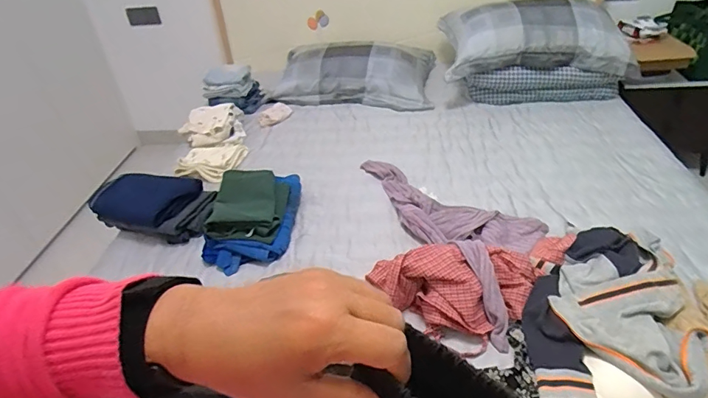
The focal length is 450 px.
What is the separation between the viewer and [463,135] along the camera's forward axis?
1685 mm

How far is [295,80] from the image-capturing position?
200.0 centimetres

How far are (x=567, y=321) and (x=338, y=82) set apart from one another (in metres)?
1.360

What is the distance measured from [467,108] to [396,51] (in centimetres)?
43.4

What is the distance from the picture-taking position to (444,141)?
5.434 feet

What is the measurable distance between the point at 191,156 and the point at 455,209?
99.8 cm

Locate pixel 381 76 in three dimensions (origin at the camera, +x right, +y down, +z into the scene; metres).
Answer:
(0.118, -0.526, 1.918)

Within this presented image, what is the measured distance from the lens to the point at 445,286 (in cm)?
96.2

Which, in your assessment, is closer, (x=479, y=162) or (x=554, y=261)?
(x=554, y=261)

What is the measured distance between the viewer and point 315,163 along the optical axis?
5.344 feet

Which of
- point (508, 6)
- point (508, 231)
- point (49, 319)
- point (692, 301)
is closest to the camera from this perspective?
point (49, 319)

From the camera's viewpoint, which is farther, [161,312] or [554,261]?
[554,261]

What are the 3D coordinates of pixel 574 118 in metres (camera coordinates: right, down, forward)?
(0.855, -0.312, 1.732)

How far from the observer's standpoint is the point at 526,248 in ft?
3.794

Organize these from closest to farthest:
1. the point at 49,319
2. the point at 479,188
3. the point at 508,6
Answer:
the point at 49,319
the point at 479,188
the point at 508,6

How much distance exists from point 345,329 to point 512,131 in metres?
1.614

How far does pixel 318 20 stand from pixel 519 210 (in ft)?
4.977

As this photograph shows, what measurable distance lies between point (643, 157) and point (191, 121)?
5.320 feet

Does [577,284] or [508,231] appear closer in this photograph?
[577,284]

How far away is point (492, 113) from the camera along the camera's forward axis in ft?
5.864

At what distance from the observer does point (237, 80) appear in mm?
2004

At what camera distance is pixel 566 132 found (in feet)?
5.402

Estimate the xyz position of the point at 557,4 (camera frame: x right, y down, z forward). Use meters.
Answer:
(0.811, -0.773, 1.781)
